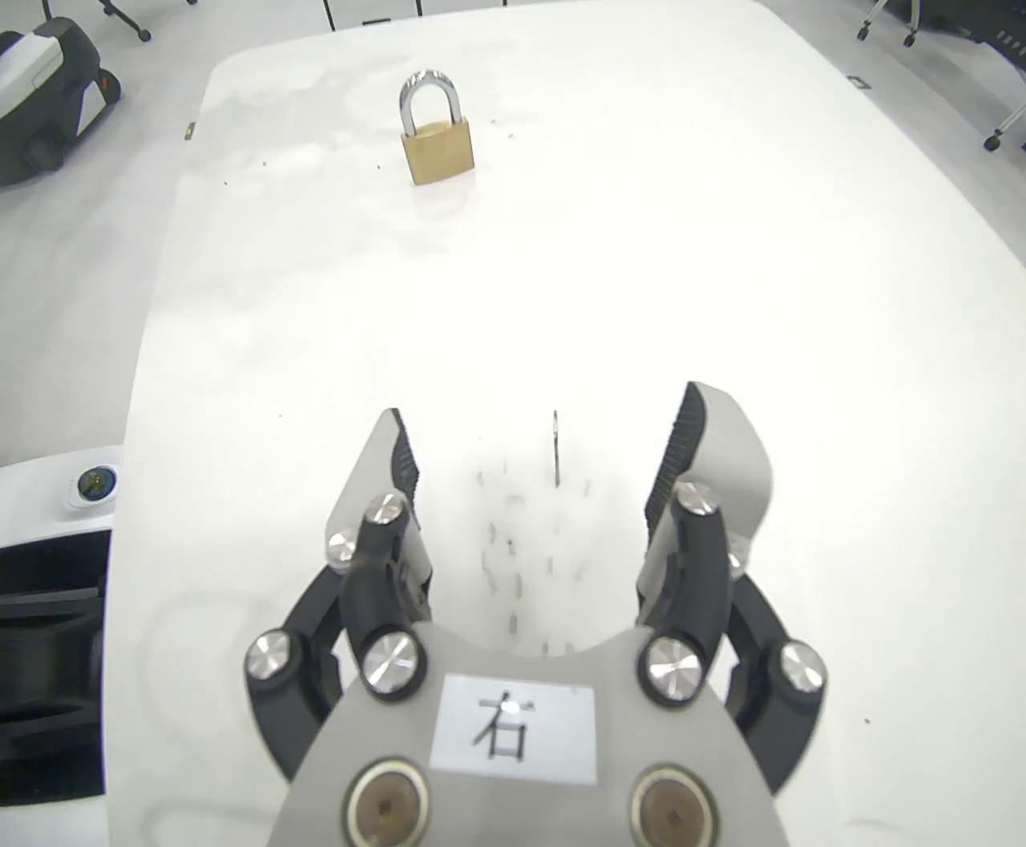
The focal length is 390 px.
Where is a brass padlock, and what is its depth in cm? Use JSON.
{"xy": [439, 151], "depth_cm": 25.1}
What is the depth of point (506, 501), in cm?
17.2
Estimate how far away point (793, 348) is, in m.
0.208
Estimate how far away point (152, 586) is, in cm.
15.9
